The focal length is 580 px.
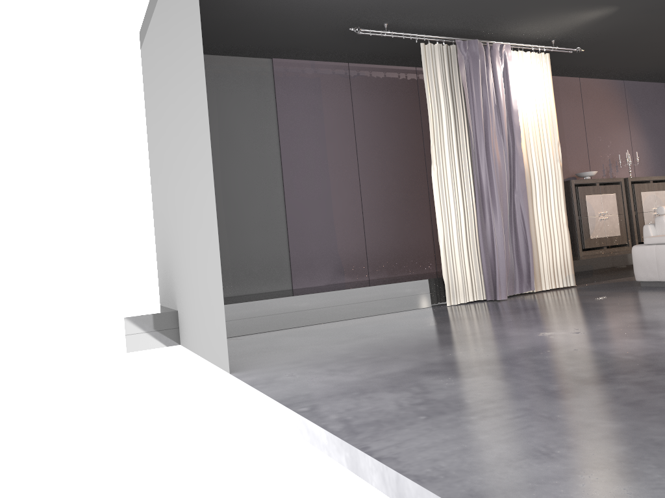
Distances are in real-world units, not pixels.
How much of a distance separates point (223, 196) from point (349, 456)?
15.1 ft

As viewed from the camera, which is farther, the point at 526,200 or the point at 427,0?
the point at 526,200

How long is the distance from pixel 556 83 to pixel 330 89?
3799 millimetres

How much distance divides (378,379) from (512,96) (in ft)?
14.7

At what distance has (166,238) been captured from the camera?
5.34m

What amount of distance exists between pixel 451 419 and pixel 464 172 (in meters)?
4.40

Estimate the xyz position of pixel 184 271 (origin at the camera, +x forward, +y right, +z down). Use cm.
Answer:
(464, -119, 41)

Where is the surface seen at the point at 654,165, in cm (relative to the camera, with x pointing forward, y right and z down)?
(943, 528, -90)

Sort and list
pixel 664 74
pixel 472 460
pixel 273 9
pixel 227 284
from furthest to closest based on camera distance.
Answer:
pixel 664 74, pixel 227 284, pixel 273 9, pixel 472 460

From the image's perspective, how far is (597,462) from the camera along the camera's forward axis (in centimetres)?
170

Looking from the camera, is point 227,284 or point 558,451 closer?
point 558,451

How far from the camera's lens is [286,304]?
5.46 meters

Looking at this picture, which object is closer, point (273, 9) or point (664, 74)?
point (273, 9)

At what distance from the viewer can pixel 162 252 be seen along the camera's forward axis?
18.3 feet

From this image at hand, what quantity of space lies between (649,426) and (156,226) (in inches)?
191

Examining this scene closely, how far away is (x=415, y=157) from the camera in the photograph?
7.44 meters

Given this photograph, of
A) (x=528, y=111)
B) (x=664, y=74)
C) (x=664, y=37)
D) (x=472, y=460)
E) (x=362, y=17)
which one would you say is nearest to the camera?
(x=472, y=460)

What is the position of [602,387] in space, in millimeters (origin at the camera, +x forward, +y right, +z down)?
(2487, 1166, 722)

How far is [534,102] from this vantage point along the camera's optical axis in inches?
269

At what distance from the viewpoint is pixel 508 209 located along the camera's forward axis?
21.2ft

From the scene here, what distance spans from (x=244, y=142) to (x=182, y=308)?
2.36m

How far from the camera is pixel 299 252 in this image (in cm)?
664

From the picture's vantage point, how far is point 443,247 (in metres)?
6.10
